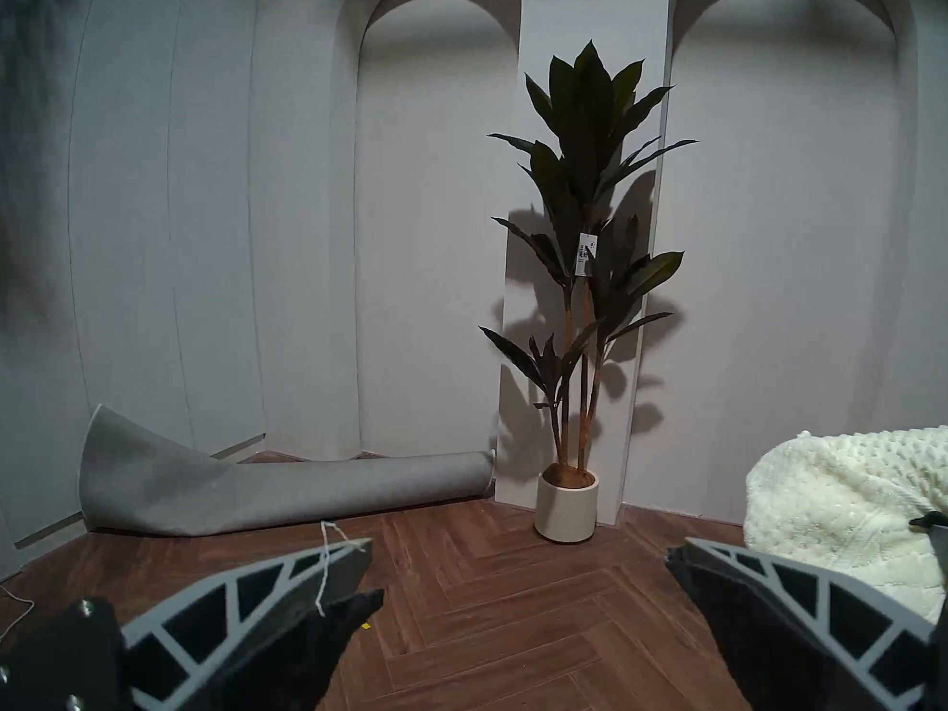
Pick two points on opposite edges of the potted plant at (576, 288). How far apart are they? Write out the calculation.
Physical span ≈ 145.3 cm
Opposite edges: (551, 539), (600, 60)
Apparent span = sqrt((600 - 551)^2 + (539 - 60)^2) = 481 px
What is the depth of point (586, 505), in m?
1.610
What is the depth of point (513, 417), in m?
1.800
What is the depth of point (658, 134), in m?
1.402
